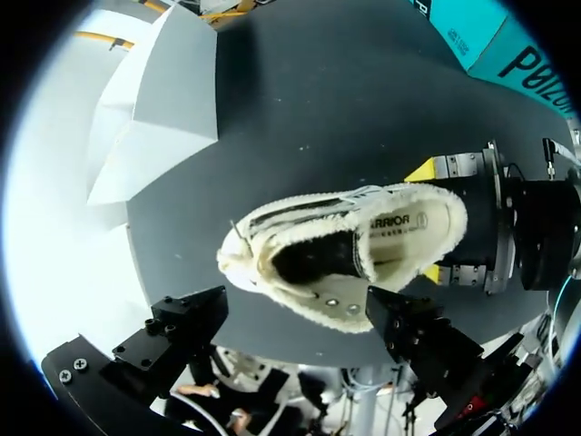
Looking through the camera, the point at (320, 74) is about 7.4 inches away.
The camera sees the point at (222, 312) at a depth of 3.7 inches.
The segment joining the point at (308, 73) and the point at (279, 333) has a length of 14.6 inches.
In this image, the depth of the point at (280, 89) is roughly 8.1 inches.
